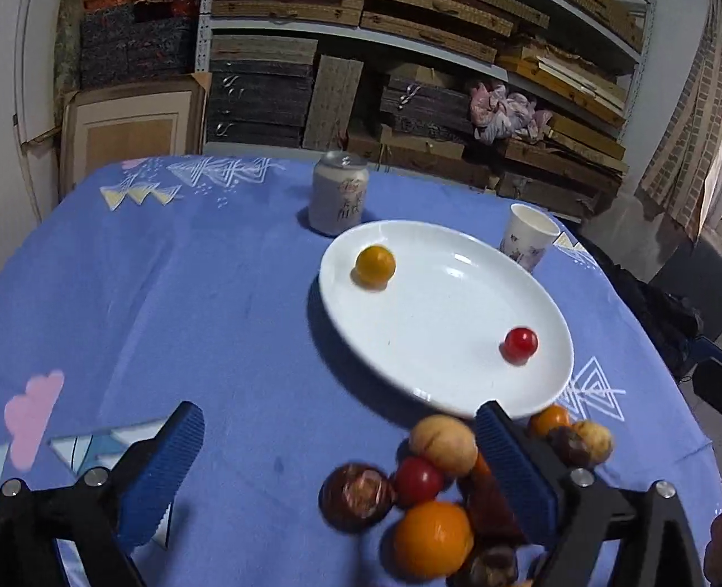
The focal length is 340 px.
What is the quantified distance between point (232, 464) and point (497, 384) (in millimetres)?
217

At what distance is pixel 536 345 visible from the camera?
0.290 m

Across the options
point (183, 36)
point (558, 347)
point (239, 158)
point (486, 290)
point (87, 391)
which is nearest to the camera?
point (87, 391)

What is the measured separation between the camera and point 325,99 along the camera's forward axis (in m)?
1.161

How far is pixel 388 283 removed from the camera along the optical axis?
1.129 ft

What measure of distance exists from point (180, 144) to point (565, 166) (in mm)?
1546

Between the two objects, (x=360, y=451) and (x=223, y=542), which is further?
(x=360, y=451)

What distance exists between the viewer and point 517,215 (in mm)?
381

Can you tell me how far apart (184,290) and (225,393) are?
119 mm

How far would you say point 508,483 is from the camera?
81 millimetres

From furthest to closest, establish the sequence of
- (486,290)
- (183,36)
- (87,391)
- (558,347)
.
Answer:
1. (183,36)
2. (486,290)
3. (558,347)
4. (87,391)

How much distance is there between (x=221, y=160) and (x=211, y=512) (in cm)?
51.2

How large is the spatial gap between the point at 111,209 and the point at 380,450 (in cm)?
43.3

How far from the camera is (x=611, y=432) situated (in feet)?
0.839

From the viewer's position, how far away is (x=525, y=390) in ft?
0.867

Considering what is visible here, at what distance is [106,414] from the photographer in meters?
0.178

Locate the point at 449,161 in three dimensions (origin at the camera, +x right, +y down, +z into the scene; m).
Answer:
(0.368, -0.546, 1.313)

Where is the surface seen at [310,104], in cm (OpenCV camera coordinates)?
(-18.1, -72.7, 116.7)

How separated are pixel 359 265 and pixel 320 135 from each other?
112.2 centimetres

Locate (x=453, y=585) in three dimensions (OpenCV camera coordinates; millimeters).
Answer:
(60, 174, 146)

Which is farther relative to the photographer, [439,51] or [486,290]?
[439,51]

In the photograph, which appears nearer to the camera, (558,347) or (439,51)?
(558,347)

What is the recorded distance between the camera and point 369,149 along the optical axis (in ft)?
4.192
